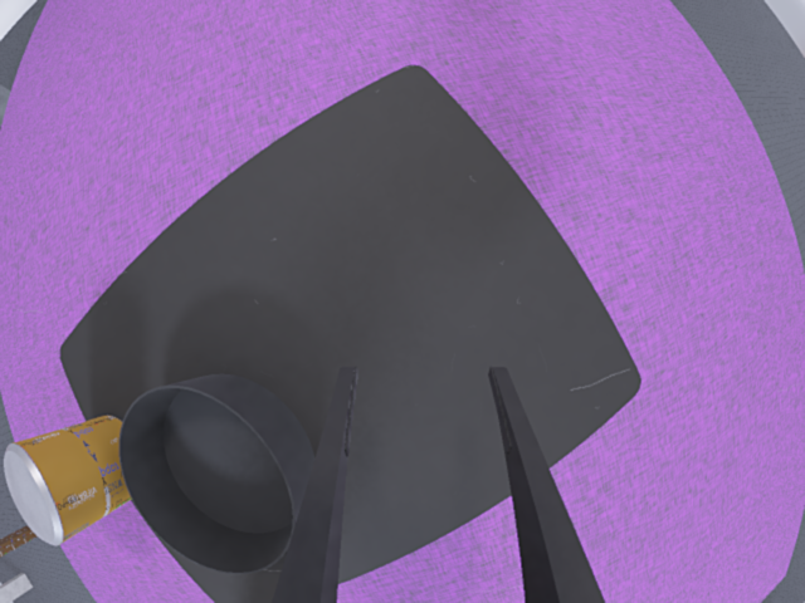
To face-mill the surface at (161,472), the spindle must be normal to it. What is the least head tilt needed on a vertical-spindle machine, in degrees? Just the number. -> 89
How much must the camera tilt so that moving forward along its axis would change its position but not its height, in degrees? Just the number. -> 87
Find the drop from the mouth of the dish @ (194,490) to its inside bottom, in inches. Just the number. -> 2.0
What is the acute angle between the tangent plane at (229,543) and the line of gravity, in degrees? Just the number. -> 1
